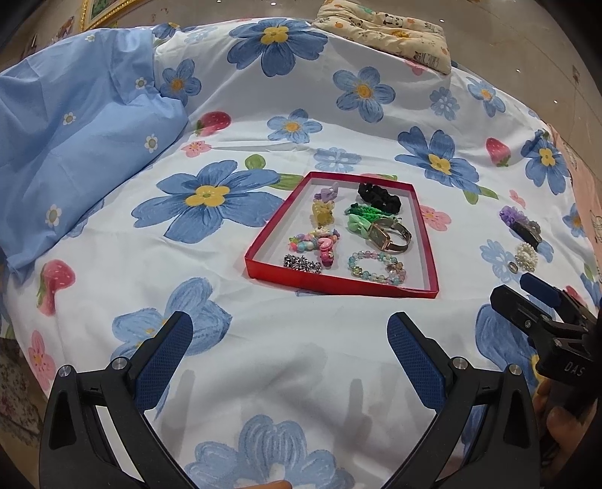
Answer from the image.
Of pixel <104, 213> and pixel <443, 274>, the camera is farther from pixel <104, 213>.
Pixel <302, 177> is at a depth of 46cm.
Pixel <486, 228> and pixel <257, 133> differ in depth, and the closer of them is pixel <486, 228>.
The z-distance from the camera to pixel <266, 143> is 53cm.
